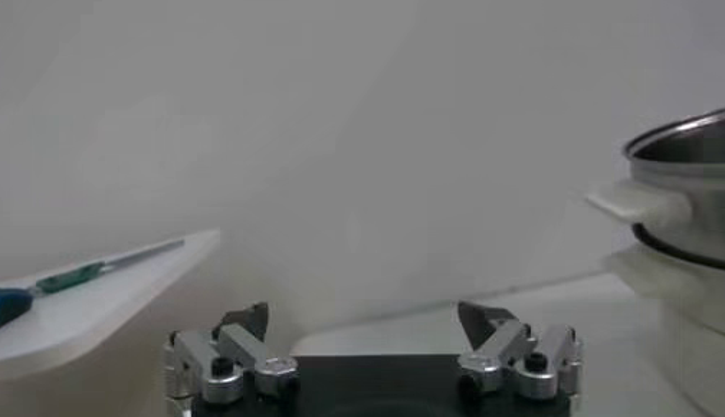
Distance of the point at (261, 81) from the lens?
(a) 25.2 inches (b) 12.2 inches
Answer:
(a)
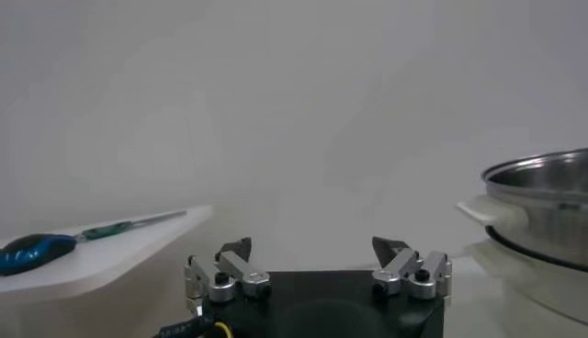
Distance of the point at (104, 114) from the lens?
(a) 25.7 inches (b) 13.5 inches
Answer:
(a)
